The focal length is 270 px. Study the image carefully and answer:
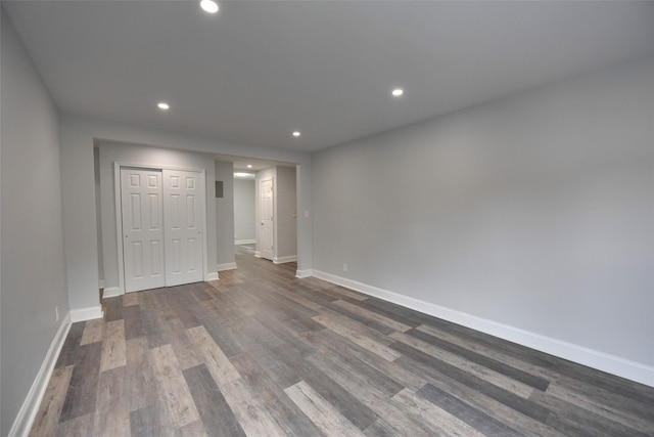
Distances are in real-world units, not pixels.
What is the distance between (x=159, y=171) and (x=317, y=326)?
3.66 metres

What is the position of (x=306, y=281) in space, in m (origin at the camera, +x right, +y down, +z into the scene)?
(-0.40, 1.20, 5.09)

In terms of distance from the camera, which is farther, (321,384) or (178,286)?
(178,286)

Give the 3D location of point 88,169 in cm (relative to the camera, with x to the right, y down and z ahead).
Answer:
(-300, -62, 338)

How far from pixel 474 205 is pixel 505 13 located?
6.31 ft

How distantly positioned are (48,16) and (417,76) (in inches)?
104

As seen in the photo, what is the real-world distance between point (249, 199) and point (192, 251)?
5566mm

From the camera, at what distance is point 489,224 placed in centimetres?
298

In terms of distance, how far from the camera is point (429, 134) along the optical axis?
3.49 m

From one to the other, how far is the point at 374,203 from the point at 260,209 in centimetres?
422

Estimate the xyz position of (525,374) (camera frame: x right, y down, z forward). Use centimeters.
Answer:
(167, 131, 225)

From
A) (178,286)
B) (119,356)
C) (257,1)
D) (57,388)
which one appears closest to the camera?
(257,1)

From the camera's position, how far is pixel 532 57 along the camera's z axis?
83.3 inches

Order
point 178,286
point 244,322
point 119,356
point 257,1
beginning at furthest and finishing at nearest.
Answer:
point 178,286
point 244,322
point 119,356
point 257,1

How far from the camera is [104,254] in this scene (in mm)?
4094

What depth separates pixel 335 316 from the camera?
3447mm

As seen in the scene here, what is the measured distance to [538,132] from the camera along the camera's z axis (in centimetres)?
263

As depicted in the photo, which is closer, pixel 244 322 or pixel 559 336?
pixel 559 336

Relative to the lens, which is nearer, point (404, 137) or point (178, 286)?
point (404, 137)

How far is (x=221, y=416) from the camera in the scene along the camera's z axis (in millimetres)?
1792

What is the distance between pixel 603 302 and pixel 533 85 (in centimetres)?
206

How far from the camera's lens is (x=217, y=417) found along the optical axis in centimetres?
178

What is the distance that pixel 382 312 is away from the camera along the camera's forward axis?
11.8ft
